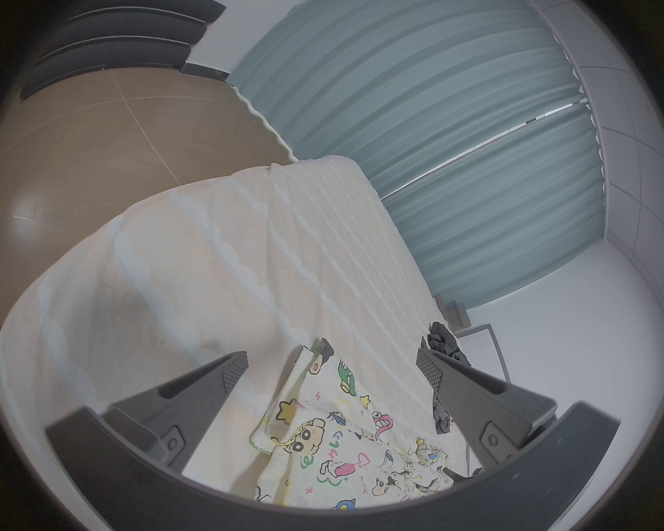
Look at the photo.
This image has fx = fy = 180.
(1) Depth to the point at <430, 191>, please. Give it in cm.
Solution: 122.3 centimetres
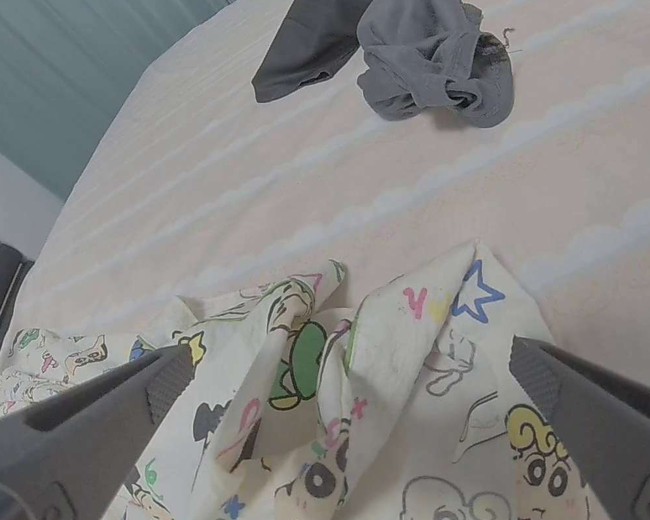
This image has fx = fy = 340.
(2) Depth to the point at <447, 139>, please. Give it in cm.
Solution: 19.3 centimetres
